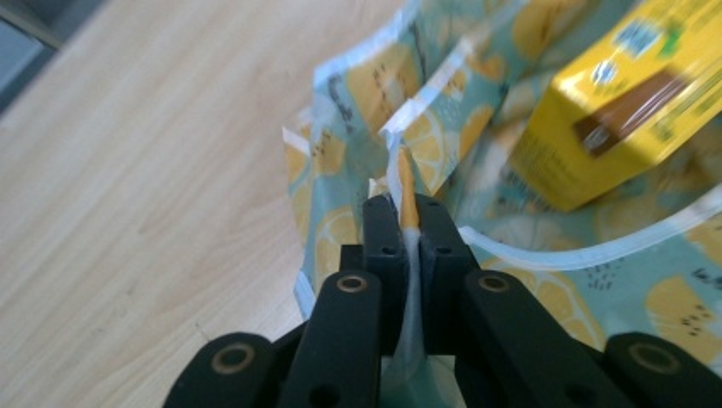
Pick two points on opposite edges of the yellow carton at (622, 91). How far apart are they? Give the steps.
True size ≈ 3.9 cm
Opposite edges: (588, 50), (672, 151)
Apparent size = √((672 - 588)² + (151 - 50)²) = 131 px
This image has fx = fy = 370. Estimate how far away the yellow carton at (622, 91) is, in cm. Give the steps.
Distance = focal length · true size / apparent size = 370 · 3.9 / 131 = 11.0 cm
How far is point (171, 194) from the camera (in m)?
0.27
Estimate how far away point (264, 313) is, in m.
0.23
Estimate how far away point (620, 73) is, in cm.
11.3
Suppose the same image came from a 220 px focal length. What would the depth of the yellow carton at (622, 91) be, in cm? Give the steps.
Distance = focal length · true size / apparent size = 220 · 3.9 / 131 = 6.5 cm
